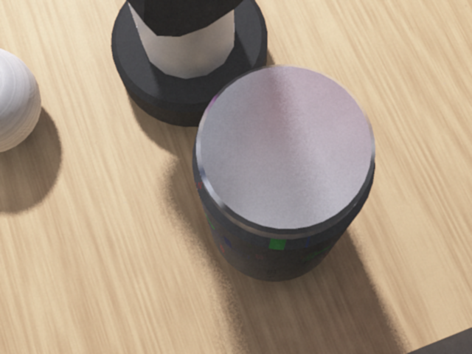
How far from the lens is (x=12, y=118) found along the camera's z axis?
0.384 metres

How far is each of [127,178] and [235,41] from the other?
112mm

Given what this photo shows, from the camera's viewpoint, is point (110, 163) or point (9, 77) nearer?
point (9, 77)

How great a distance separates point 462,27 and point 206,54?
7.39 inches

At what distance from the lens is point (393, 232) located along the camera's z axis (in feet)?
1.341

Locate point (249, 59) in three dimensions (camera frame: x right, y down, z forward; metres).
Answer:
(0.009, -0.073, 0.404)

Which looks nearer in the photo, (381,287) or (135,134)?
(381,287)

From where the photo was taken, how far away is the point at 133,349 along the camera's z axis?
39.3 cm

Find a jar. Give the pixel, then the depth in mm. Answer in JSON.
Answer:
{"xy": [282, 168], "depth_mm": 264}

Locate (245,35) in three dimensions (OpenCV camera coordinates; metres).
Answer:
(0.006, -0.090, 0.409)

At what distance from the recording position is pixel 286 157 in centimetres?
26.5

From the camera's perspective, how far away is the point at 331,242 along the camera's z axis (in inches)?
11.71

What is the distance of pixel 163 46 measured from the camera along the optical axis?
36.5 centimetres

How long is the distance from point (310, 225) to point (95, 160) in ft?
0.689

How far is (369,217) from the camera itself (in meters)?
0.412

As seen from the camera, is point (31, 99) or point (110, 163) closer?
point (31, 99)

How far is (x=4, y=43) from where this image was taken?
1.476ft

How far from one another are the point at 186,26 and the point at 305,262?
0.435 feet
